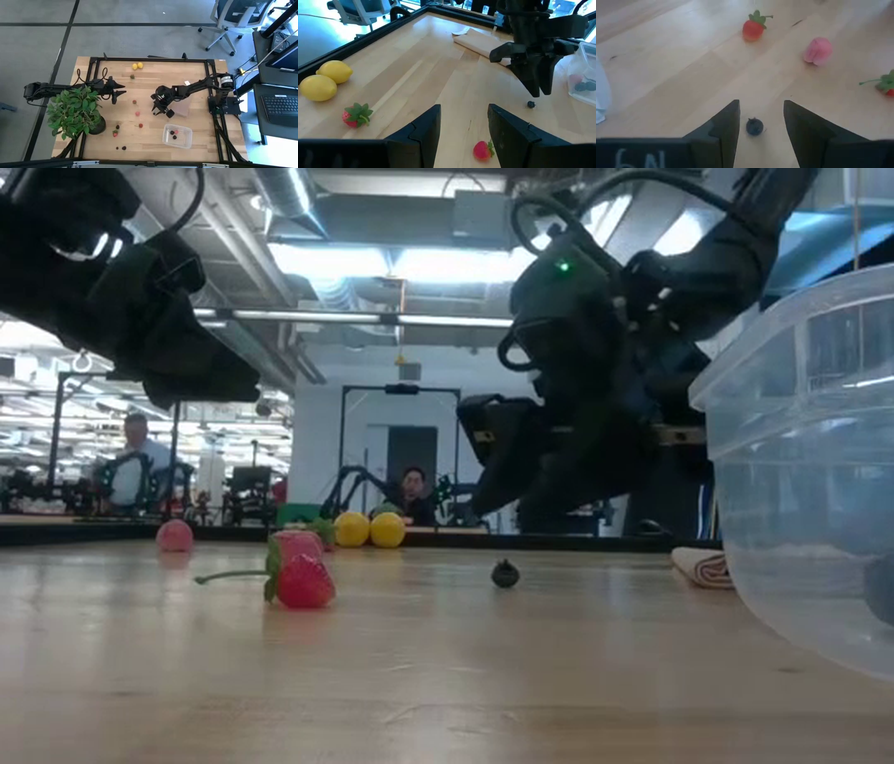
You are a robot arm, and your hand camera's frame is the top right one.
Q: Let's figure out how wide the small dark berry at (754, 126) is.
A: 0.6 inches
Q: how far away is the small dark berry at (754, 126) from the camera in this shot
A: 5.5 inches
